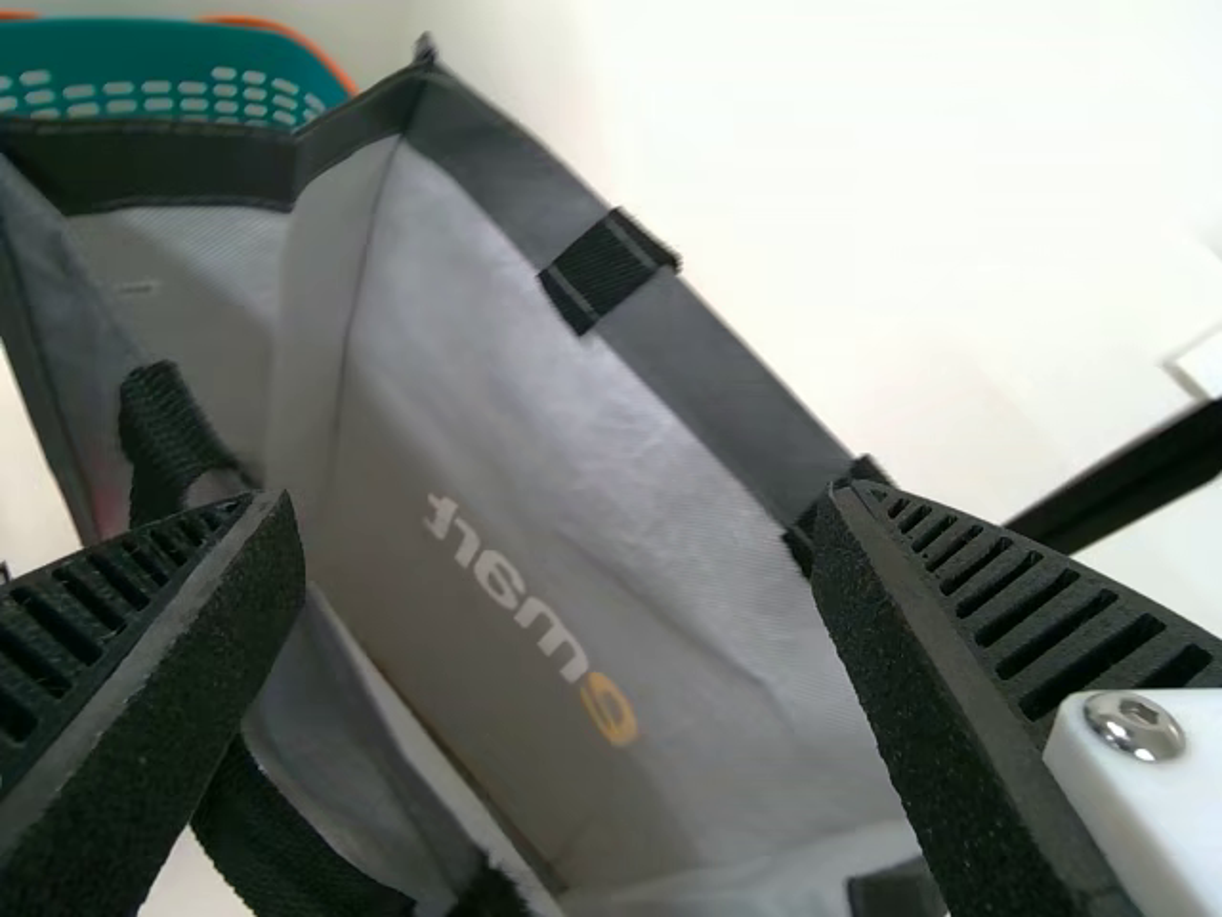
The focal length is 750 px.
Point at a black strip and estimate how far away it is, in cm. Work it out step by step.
Pixel: (1165, 467)
Edges: (1111, 458), (1143, 516)
Span in pixels = sqrt((1143 - 1111)**2 + (516 - 458)**2) = 66 px
Physical span ~ 4.3 cm
Depth = focal length * physical span / span in pixels = 750 * 4.3 / 66 = 48.9 cm
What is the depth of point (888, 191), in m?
0.540
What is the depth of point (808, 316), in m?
0.625
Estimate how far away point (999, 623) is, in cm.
8.1
